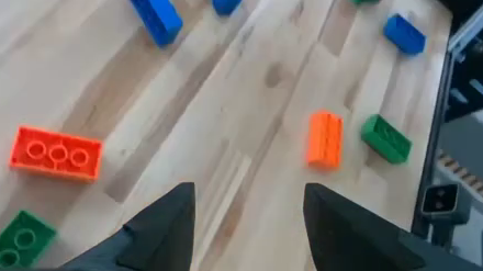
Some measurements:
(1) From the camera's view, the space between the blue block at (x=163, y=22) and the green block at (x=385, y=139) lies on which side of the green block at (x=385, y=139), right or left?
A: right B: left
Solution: B
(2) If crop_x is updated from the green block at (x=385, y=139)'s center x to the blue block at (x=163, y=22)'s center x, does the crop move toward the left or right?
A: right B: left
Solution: B
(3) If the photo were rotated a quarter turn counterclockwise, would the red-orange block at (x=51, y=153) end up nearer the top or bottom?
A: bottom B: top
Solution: A
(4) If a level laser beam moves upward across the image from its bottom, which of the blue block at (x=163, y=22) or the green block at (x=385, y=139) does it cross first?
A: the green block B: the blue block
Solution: A
